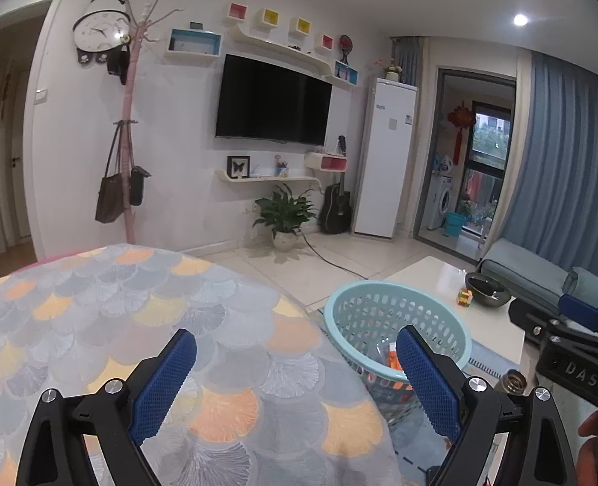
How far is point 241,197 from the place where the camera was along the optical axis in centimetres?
201.2

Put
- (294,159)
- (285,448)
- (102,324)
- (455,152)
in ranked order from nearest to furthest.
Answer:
(285,448)
(102,324)
(294,159)
(455,152)

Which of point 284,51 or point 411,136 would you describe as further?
point 411,136

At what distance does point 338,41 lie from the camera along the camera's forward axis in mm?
2010

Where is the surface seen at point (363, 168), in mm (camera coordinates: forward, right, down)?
(2590, 667, -771)

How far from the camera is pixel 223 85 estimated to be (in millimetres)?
1512

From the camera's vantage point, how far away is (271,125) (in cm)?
188.9

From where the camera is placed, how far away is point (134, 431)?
48 millimetres

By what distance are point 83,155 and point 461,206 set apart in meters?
4.704

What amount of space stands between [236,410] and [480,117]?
15.487 ft

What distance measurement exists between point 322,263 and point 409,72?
2.457m

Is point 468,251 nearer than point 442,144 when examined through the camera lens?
Yes

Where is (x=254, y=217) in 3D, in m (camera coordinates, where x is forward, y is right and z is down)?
(2.158, -0.370, -0.210)

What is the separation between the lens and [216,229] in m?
1.959

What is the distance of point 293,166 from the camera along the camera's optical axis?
7.443ft

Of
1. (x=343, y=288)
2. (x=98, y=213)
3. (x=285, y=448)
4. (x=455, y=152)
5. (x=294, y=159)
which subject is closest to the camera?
(x=285, y=448)

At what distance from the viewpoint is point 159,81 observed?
1.272 meters

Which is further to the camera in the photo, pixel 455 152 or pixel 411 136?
pixel 455 152

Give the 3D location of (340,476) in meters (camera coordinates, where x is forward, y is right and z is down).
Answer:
(0.116, 0.027, 0.148)

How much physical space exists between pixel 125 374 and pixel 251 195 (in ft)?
6.535

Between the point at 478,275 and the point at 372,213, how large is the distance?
1.703 meters

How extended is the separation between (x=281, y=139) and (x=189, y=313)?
198.1 centimetres

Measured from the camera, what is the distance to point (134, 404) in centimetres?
5.4
